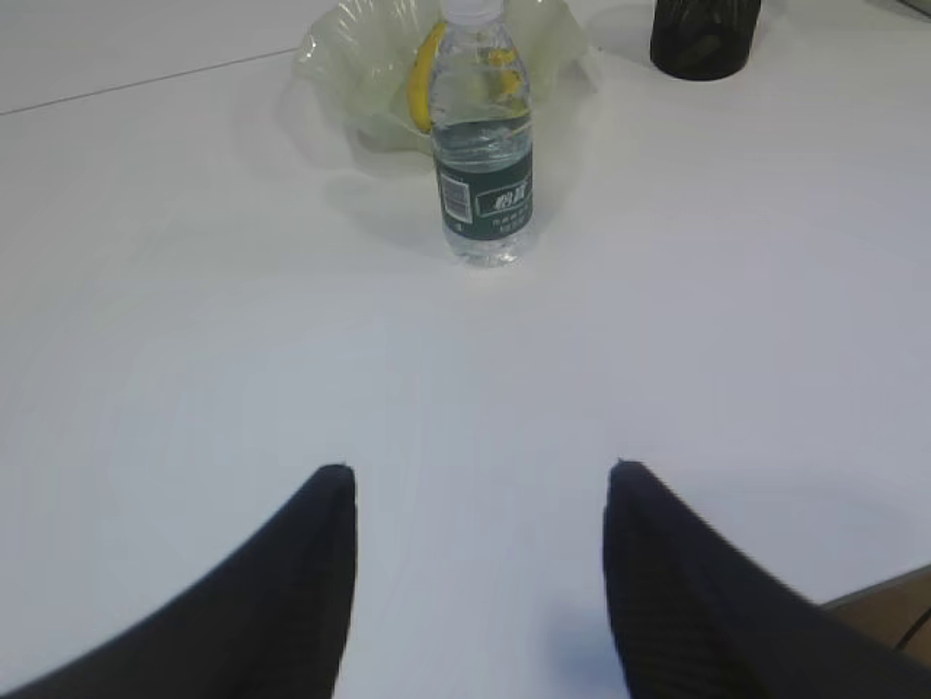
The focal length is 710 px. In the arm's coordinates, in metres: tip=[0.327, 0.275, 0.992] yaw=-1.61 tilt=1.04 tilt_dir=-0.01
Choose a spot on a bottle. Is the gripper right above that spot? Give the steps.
Bottle: at (483, 146)
Spot straight below the gripper: below the picture
Error right in the picture: about -0.002 m
Error up in the picture: about 0.277 m
Picture right, in the arm's axes = (cos(yaw), sin(yaw)) = (cos(-1.61), sin(-1.61)) = (-0.039, -0.999)
Picture up, in the arm's axes = (-sin(yaw), cos(yaw)) = (0.999, -0.039)
Move = error right * picture right + error up * picture up = -0.002 * (-0.039, -0.999) + 0.277 * (0.999, -0.039) = (0.277, -0.009) m
Target = tip + move = (0.327, 0.275) + (0.277, -0.009) = (0.604, 0.266) m
Distance to move = sqrt(0.277^2 + (-0.009)^2) = 0.277 m
Lined up (within 0.02 m)? 0.277 >= 0.02, so no
